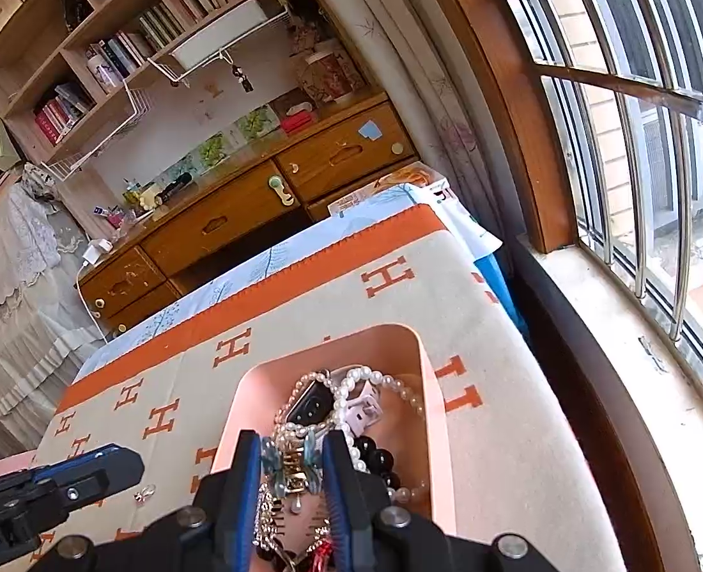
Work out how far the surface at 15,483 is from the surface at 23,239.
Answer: About 146.2 cm
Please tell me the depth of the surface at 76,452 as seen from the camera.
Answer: About 37.4 cm
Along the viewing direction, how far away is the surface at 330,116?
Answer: About 94.8 cm
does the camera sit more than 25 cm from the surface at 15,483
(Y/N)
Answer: N
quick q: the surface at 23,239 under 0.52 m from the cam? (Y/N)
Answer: N
